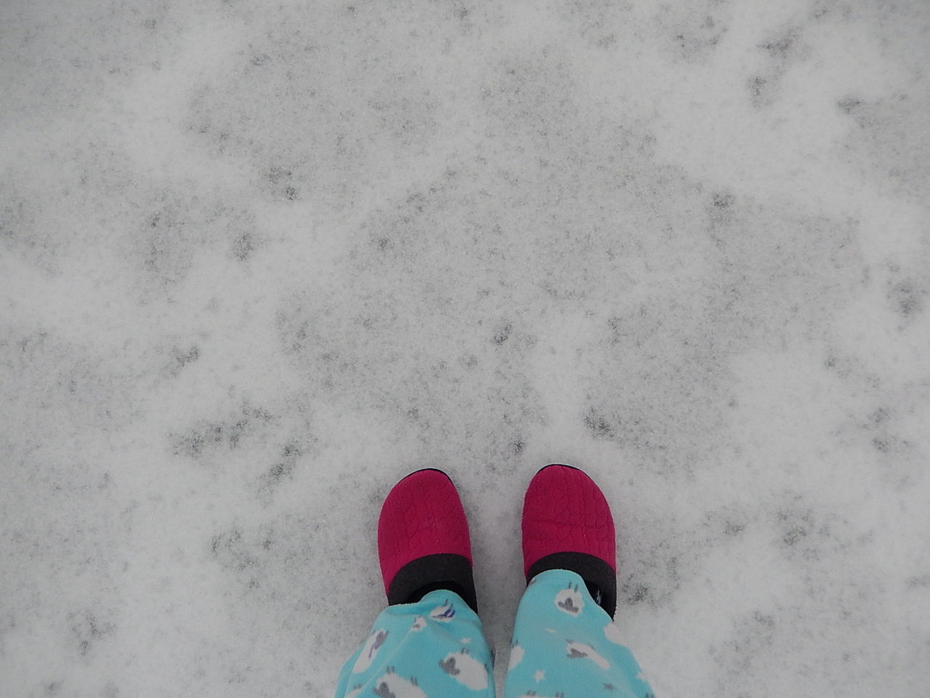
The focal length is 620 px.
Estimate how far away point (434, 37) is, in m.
0.735
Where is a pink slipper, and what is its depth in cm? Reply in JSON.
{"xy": [571, 531], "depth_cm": 67.2}
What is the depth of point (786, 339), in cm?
70.8
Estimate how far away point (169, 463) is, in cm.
71.5
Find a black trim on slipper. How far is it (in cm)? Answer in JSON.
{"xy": [587, 572], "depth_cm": 66.4}
